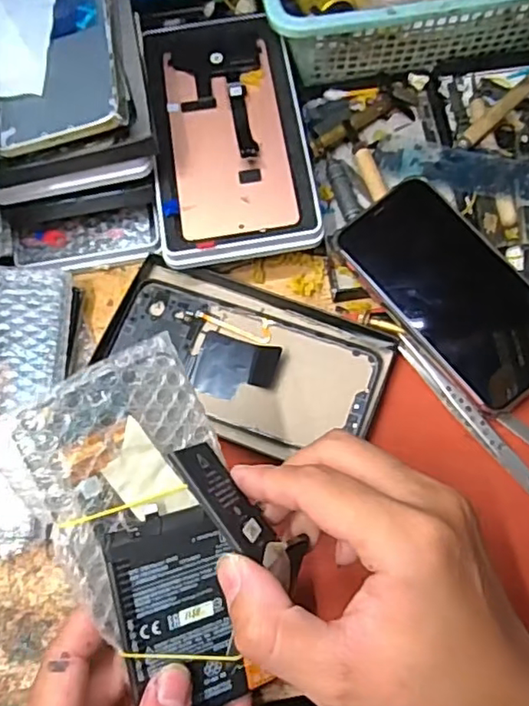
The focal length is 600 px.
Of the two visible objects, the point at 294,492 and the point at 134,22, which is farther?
the point at 134,22

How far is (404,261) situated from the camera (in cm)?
37.5

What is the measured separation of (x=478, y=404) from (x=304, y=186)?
6.68 inches

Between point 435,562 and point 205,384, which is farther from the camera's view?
point 205,384

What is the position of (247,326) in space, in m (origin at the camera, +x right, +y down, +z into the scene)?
(-0.011, -0.016, 0.386)

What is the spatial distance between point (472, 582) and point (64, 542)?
0.157 m

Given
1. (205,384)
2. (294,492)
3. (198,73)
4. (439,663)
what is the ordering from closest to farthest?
(439,663)
(294,492)
(205,384)
(198,73)

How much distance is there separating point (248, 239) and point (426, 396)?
0.144 metres

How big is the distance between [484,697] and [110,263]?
13.08 inches

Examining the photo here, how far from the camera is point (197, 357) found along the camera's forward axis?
1.246 feet

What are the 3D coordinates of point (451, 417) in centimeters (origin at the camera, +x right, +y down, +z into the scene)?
(11.1, 3.9, 35.1)

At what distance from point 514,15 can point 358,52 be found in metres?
0.105

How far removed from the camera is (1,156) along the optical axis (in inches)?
13.51

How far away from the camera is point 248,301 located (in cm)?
39.3

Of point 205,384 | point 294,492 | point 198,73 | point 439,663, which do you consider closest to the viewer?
point 439,663

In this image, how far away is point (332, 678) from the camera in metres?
0.196

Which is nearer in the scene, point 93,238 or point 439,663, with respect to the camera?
point 439,663

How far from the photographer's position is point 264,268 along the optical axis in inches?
16.18

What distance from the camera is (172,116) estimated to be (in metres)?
0.408

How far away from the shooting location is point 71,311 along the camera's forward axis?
0.388 m

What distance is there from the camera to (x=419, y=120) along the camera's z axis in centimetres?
44.3

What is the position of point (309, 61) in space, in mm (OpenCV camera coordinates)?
(32, -202, 434)

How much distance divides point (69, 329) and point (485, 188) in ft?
0.926
